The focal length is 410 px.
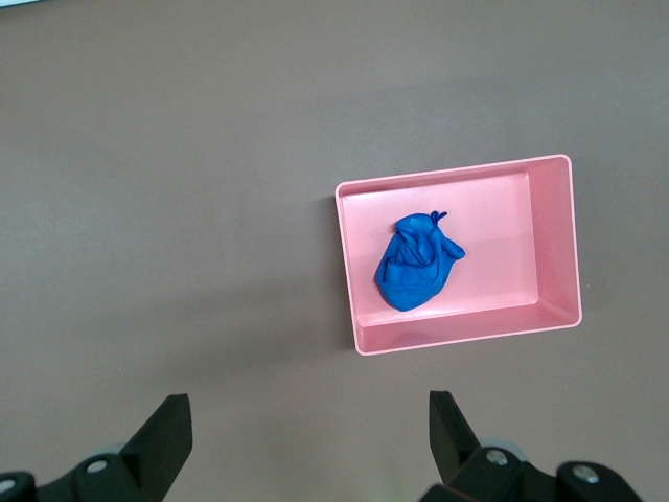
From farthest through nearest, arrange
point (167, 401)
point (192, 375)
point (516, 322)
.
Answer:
point (192, 375) → point (516, 322) → point (167, 401)

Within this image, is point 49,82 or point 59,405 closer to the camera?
point 49,82

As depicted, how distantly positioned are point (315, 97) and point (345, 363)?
0.425 metres

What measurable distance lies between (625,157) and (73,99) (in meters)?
0.863

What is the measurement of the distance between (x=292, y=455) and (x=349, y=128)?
0.549 meters

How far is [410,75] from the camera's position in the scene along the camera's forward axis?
615 mm

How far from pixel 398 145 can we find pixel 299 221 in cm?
19.4

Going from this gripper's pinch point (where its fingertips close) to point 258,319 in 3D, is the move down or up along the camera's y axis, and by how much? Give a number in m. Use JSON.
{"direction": "down", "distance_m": 0.049}

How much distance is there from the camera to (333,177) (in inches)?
24.87

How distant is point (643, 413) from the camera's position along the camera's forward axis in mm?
681

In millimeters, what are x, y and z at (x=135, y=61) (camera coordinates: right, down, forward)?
(-307, -291, 609)

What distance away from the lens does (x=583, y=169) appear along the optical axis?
63.3 cm

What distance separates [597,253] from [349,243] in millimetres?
401

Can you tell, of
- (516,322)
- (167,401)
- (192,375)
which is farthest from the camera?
(192,375)

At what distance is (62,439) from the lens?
678 mm

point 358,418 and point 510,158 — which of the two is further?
point 358,418

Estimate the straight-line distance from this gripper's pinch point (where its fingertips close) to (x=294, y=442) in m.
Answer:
0.584

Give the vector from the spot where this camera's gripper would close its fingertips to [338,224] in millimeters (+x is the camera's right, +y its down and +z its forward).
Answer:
(12, -104, 476)

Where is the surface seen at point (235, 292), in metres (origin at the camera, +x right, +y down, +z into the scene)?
(-0.163, 0.064, 0.651)

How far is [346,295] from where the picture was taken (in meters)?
0.654

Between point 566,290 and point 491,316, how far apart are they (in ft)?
0.369

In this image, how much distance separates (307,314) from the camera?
657 mm

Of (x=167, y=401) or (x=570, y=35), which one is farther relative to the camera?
(x=570, y=35)

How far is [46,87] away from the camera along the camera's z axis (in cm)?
61.2

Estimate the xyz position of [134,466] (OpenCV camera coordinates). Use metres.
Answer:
(-0.057, 0.060, 0.113)

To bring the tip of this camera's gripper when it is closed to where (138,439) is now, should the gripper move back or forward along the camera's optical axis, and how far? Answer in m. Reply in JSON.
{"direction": "back", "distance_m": 0.046}

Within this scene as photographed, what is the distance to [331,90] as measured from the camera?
61.6 cm
